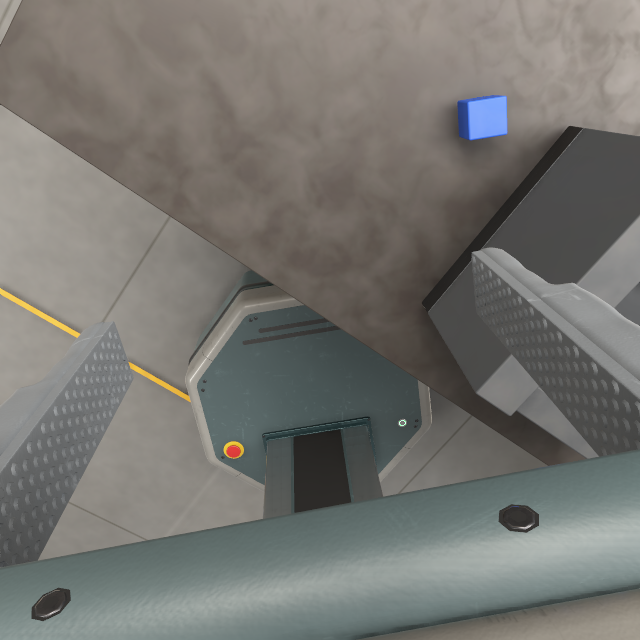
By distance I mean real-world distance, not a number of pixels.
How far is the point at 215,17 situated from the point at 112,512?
1561mm

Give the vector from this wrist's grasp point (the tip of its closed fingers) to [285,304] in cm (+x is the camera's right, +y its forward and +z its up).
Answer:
(-6.6, 101.1, 3.2)

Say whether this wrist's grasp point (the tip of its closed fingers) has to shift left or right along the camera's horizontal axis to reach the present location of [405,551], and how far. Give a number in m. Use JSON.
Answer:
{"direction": "right", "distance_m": 0.018}

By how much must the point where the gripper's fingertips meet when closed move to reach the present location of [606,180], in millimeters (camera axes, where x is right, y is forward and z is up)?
(246, 268, 115)

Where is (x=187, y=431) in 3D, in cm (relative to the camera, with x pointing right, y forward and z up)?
(-37.8, 162.9, -31.8)

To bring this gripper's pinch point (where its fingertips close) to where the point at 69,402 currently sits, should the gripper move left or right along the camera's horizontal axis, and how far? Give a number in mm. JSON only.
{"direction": "left", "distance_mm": 62}

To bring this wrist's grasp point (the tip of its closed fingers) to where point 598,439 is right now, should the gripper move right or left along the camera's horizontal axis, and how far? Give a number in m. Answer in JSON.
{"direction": "right", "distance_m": 0.070}

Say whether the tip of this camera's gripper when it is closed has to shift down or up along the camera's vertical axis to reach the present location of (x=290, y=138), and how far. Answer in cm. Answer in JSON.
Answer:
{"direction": "up", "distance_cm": 18.4}

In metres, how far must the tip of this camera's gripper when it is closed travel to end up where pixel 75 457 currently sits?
0.087

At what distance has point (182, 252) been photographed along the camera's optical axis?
1.429 metres

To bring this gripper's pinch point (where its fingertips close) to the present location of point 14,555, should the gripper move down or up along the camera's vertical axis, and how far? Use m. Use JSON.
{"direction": "down", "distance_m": 0.052}

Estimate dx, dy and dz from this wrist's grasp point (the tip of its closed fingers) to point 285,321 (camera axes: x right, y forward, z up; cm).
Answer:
(-6.6, 102.5, -0.5)

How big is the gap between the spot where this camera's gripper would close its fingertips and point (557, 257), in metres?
0.339

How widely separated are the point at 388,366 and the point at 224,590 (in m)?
1.233

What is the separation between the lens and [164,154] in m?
0.583

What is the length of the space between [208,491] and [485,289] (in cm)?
165.5

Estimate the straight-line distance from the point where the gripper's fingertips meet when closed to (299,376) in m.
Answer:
1.085

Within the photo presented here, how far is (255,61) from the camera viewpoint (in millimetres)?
554

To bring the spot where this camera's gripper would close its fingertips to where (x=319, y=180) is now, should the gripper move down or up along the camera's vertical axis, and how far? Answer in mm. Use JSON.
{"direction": "up", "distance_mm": 145}

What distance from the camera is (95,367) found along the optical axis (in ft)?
0.589
